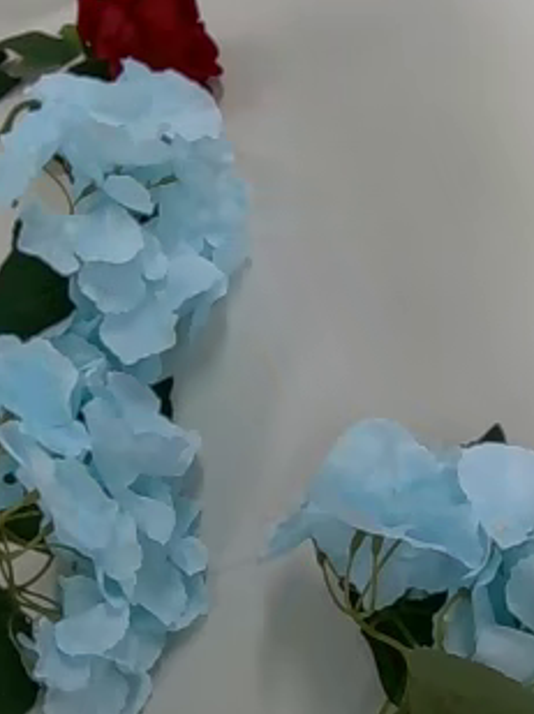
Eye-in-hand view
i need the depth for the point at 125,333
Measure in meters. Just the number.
0.420

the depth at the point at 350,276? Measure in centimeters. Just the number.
45.3

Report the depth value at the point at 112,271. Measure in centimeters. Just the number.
41.8

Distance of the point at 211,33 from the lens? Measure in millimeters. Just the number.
610

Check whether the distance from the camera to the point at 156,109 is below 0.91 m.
Yes

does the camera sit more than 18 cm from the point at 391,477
Yes

